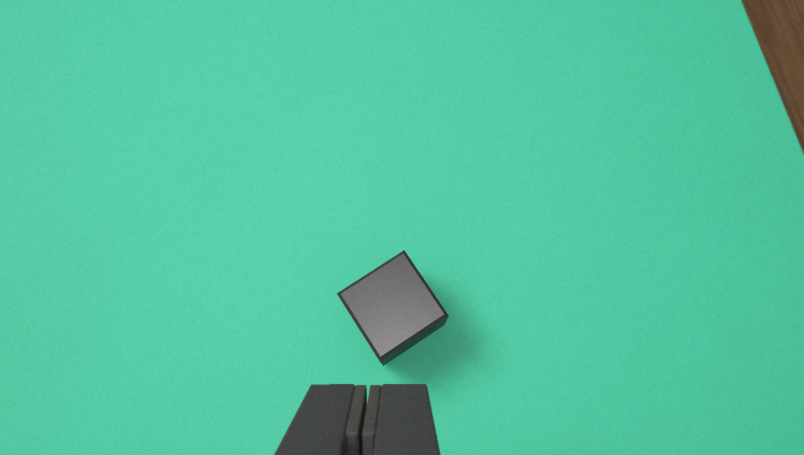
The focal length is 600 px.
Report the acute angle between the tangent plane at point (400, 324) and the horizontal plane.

0 degrees

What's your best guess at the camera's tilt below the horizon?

74 degrees

